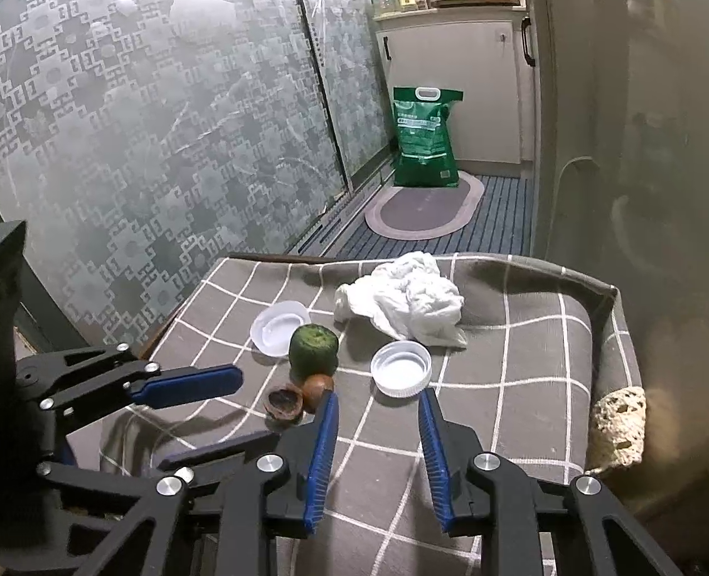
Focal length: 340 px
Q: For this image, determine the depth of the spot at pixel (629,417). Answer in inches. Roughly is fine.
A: I'd say 4 in.
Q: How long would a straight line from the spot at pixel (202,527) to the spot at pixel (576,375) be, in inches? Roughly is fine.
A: approx 6 in
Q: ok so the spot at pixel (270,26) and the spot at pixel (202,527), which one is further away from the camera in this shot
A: the spot at pixel (270,26)
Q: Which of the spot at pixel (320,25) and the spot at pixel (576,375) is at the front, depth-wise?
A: Looks like the spot at pixel (576,375).
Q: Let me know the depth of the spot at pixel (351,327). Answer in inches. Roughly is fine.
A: The spot at pixel (351,327) sits about 8 in away.
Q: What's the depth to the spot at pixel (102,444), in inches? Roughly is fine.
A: The depth is 6 in.
